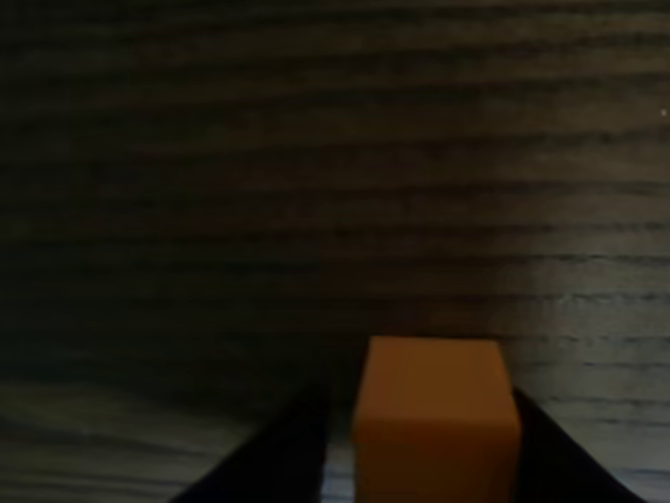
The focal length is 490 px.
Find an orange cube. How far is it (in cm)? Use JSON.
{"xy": [437, 433], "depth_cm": 7.2}
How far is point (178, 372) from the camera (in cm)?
10.3
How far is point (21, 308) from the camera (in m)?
0.10
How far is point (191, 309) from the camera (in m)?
0.10
